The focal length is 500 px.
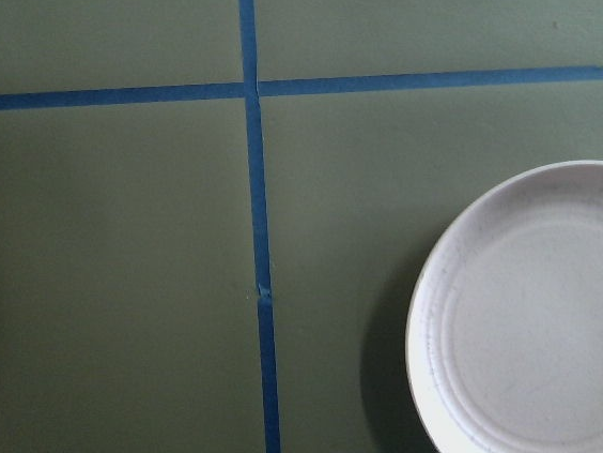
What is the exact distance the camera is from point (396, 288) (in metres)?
0.339

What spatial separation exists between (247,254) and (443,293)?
13.2 centimetres

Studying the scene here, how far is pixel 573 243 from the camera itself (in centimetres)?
33.5

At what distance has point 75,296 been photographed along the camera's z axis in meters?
0.327

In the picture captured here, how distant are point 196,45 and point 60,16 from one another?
0.089m

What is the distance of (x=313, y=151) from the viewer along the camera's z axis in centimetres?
33.2

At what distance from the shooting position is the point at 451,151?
337 millimetres

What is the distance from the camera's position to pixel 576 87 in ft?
1.114

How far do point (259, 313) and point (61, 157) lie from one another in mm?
165

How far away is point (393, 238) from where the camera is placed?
0.337m

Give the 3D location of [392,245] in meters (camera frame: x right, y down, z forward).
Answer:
(0.062, 0.013, 0.338)

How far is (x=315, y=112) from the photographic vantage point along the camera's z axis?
33.1 centimetres

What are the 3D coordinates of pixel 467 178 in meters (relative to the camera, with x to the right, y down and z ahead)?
(0.112, -0.033, 0.339)

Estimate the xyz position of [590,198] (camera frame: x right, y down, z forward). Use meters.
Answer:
(0.191, -0.018, 0.331)

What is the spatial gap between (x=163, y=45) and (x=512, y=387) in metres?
0.324

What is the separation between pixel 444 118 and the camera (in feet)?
1.102

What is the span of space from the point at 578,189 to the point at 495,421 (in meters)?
0.163

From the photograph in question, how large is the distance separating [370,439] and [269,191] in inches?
7.20
